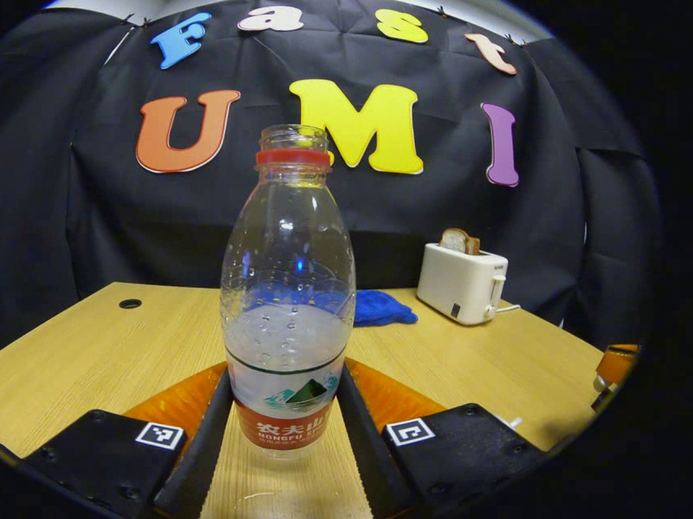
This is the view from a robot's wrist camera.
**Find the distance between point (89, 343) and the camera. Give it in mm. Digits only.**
230

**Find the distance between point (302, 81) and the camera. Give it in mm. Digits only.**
535

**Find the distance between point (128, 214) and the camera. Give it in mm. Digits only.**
489

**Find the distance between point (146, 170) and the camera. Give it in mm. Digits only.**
486

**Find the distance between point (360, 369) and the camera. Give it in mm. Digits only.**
128

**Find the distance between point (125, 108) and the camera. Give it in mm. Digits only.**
422

